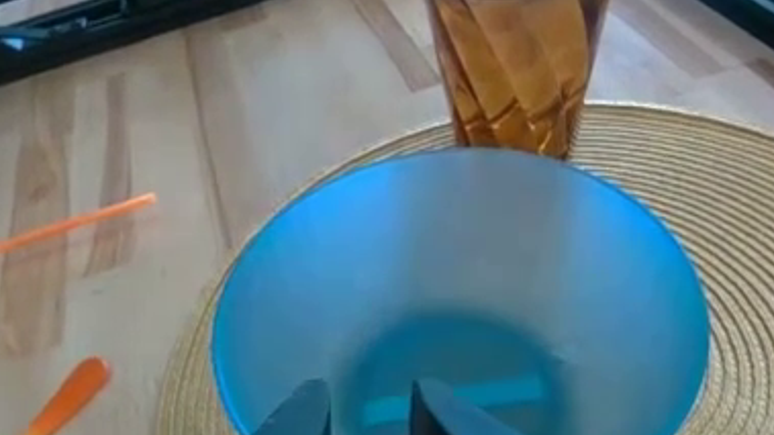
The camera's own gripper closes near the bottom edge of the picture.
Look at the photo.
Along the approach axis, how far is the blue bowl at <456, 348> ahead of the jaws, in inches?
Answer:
Roughly 7.3in.
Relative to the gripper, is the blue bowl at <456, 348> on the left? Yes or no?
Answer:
No.
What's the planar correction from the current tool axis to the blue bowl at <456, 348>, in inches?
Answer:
2.0in right; 2.8in down.
